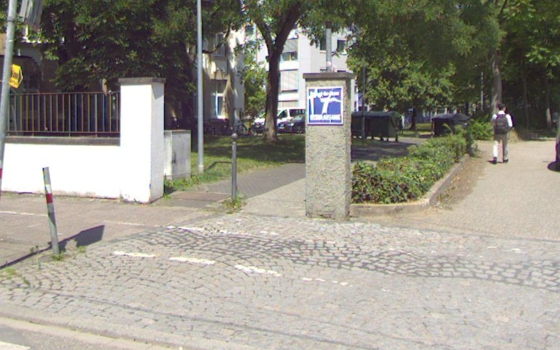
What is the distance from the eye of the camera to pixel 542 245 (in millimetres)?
7777

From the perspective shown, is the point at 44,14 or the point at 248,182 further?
the point at 44,14

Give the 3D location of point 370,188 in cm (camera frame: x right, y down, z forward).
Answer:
(126, 17, 957)

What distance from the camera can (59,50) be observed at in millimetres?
22963

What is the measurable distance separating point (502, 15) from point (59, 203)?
32384mm

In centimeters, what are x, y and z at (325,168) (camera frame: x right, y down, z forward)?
(60, -10, 909)

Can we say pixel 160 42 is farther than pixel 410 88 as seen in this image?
No

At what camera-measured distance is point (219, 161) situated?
15281 mm

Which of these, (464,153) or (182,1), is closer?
(182,1)

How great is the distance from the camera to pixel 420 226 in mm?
8448

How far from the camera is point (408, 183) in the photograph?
10234mm

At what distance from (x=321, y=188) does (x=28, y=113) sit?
2462cm

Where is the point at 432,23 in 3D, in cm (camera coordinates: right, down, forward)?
(395, -386, 1748)

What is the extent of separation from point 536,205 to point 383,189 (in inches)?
95.9

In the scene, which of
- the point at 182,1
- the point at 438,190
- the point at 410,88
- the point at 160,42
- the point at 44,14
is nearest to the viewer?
the point at 438,190

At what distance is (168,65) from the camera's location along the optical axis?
1980 centimetres

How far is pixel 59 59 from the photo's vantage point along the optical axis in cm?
2307

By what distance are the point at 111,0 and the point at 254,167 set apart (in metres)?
6.09

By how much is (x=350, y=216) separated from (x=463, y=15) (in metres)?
13.4

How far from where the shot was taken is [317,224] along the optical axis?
331 inches

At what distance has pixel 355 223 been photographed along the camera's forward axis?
852cm

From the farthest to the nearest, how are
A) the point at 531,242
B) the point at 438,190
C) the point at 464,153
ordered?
the point at 464,153 > the point at 438,190 > the point at 531,242

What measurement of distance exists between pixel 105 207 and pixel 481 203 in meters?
5.70
